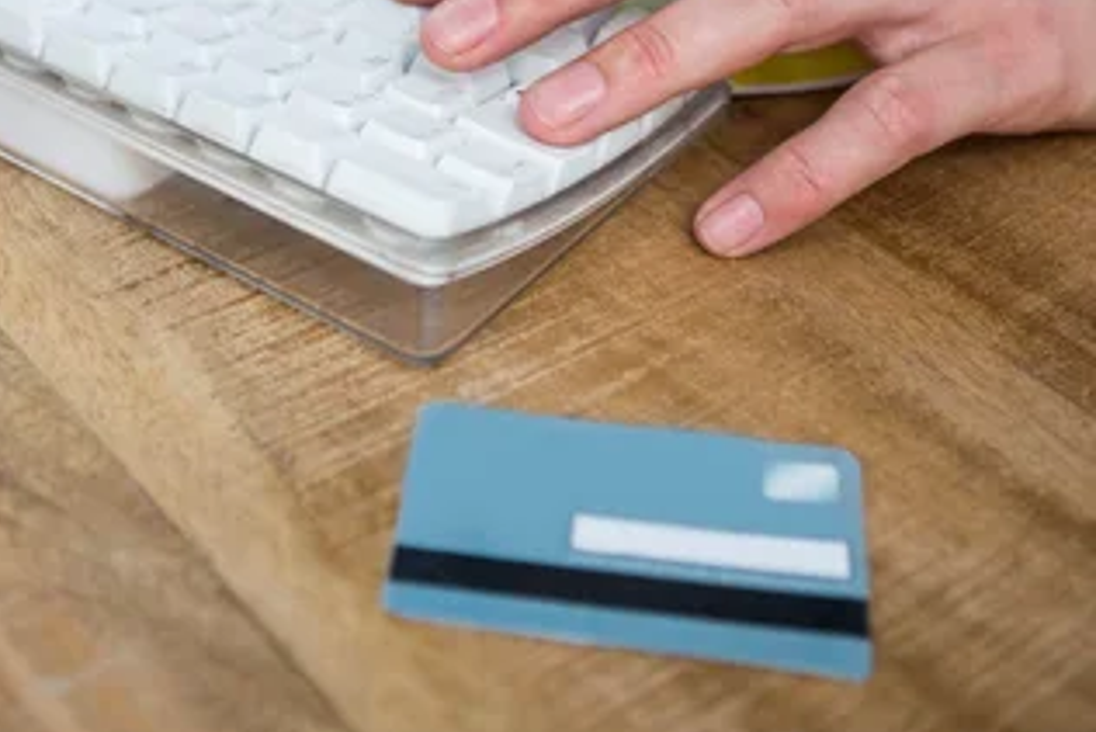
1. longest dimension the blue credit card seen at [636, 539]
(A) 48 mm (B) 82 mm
B
